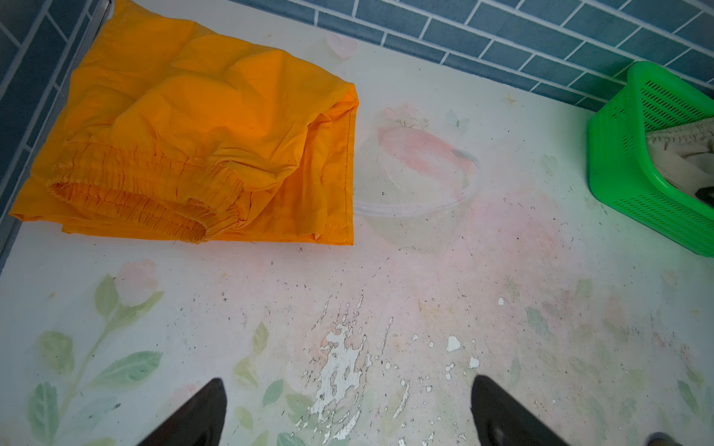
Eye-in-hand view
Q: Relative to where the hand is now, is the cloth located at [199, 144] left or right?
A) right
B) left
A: B
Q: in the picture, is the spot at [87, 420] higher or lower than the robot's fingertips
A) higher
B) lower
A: B
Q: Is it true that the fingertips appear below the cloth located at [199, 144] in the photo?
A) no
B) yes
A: B
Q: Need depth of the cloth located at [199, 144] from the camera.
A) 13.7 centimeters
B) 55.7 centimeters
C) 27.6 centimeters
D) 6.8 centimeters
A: C
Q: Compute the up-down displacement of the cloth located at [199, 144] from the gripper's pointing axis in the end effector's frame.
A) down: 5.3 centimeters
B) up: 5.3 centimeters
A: B
